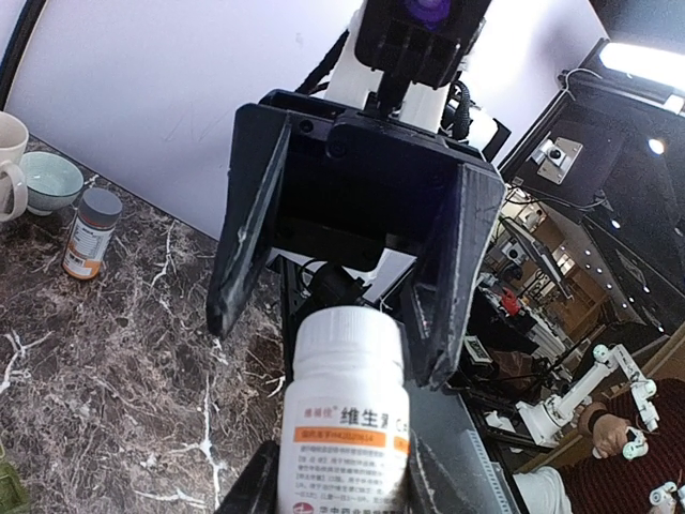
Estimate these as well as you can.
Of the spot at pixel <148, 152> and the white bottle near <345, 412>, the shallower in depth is the white bottle near <345, 412>.
